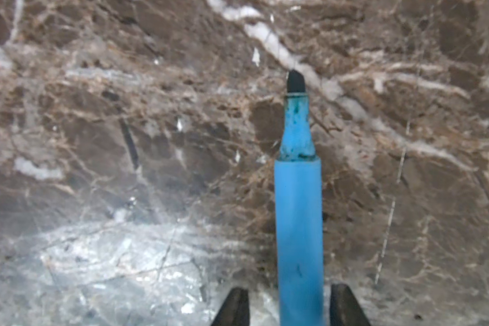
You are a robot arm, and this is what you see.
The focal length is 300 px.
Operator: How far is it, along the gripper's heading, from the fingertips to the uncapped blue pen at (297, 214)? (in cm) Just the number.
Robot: 0.9
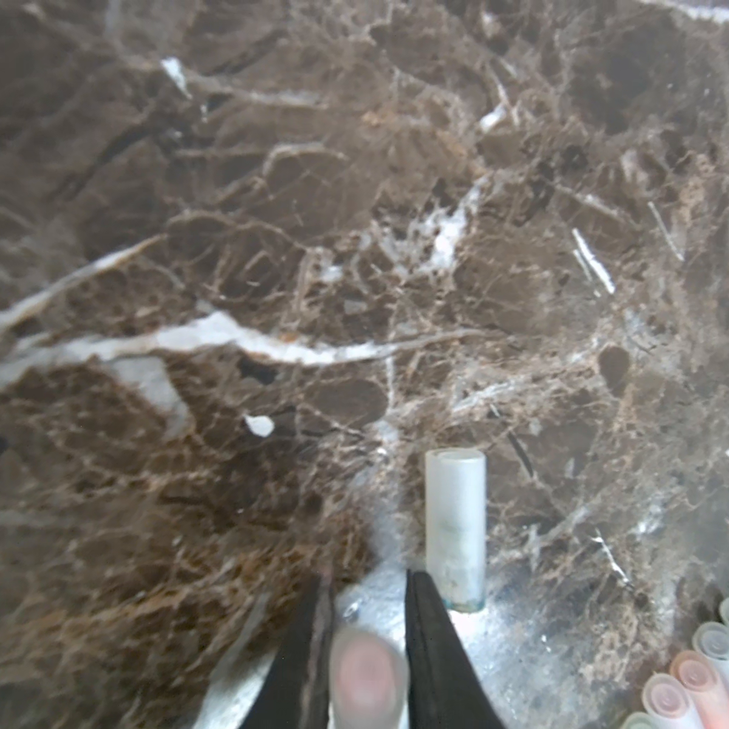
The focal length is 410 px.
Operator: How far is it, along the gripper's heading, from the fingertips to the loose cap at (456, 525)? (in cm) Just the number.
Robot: 1.2
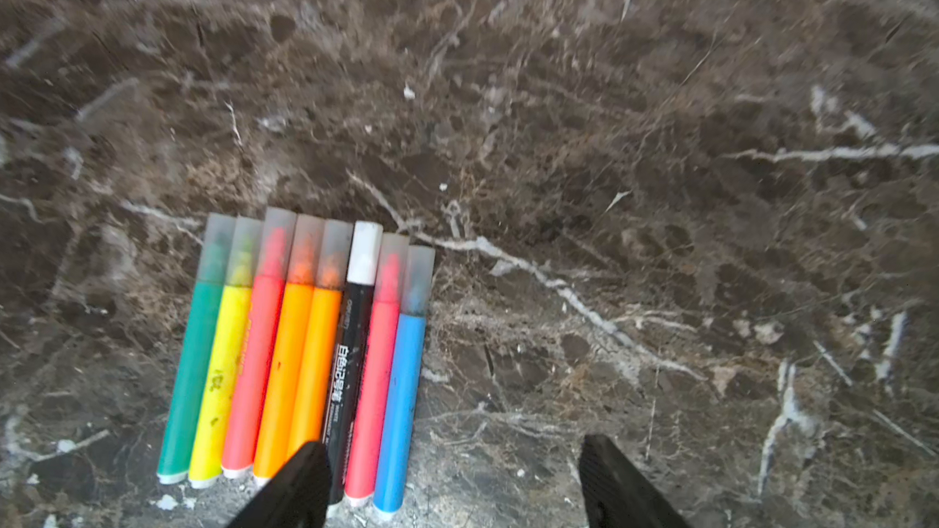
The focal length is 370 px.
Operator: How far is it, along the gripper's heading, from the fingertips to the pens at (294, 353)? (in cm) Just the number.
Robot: 9.2
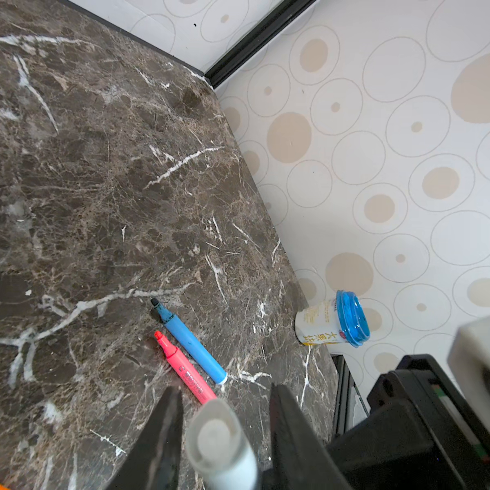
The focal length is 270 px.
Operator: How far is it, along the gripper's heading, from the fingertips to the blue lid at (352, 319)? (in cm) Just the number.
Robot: 30.2
